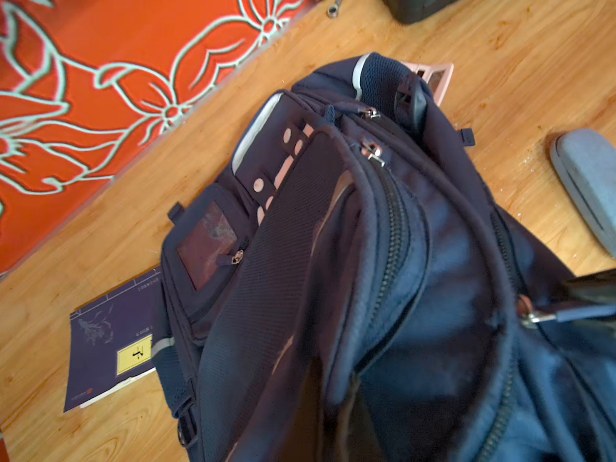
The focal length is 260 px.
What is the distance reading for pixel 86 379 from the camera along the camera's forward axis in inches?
16.14

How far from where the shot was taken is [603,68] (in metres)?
0.320

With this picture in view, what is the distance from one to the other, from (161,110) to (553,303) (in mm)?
571

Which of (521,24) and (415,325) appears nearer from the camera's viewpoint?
(415,325)

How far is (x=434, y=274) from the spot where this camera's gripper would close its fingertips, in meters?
0.053

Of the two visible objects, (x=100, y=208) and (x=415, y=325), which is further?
(x=100, y=208)

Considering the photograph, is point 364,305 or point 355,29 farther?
point 355,29

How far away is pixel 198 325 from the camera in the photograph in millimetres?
306

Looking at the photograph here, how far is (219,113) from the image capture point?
464mm

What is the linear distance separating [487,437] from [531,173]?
367 mm

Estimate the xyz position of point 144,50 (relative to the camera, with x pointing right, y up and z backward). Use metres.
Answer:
(-0.242, 0.252, -0.399)

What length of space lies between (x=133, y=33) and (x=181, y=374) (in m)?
0.433

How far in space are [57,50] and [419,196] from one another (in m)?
0.479

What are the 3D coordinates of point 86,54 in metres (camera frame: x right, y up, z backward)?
(-0.296, 0.222, -0.367)

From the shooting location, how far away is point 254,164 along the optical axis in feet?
0.988

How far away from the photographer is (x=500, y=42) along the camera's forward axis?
364 millimetres

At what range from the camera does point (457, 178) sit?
12.8 cm

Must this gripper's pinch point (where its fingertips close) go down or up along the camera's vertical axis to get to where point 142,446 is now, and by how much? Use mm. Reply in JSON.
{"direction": "down", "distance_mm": 226}

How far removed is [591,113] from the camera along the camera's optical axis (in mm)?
314

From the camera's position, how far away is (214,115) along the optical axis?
1.527ft

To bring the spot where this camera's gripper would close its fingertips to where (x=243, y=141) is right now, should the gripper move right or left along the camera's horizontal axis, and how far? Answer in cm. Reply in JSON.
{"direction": "left", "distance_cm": 8.4}

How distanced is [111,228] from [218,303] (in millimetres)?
303

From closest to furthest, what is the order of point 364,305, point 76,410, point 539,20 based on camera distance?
point 364,305
point 539,20
point 76,410

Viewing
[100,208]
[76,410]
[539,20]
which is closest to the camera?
[539,20]

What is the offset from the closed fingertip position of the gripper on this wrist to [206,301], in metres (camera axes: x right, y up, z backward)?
(-0.121, -0.027, -0.215)

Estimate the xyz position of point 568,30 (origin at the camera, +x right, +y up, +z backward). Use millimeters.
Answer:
(386, 277, -342)

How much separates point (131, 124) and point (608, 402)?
1.978 feet
